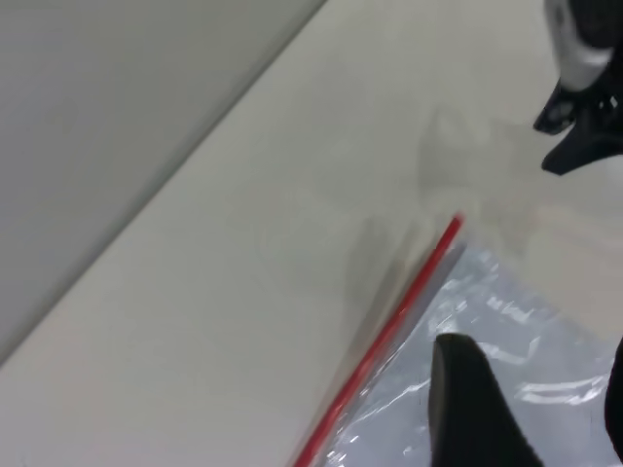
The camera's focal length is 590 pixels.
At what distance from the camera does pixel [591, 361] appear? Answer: roughly 0.509m
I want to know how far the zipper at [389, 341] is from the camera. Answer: roughly 0.488m
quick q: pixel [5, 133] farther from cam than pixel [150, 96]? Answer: no
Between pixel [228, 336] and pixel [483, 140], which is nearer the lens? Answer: pixel [228, 336]
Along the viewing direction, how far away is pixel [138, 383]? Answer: roughly 0.442m
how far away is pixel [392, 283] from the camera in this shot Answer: roughly 0.516m
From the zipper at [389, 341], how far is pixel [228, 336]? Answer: roughly 0.131m
